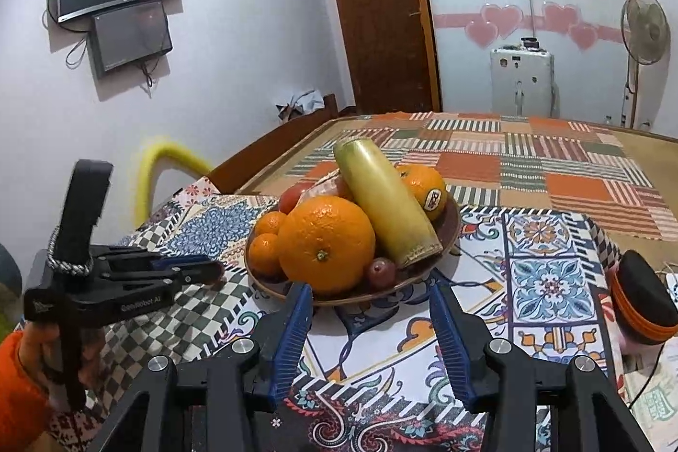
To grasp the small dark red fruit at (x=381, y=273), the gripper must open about 0.018 metres.
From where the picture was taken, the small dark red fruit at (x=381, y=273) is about 0.180 metres away.
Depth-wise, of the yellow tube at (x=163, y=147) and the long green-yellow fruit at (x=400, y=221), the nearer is the long green-yellow fruit.
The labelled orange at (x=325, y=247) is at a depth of 0.176 metres.
